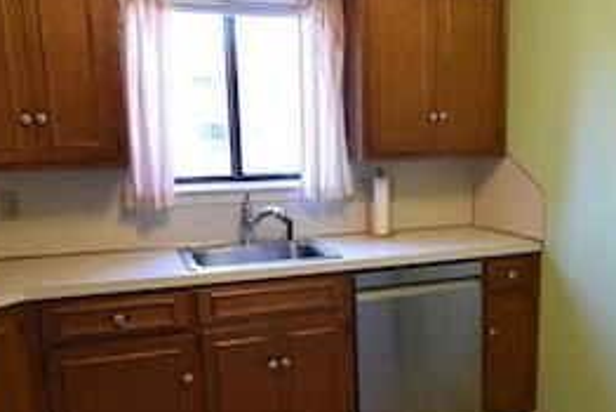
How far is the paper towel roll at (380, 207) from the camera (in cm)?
322.1
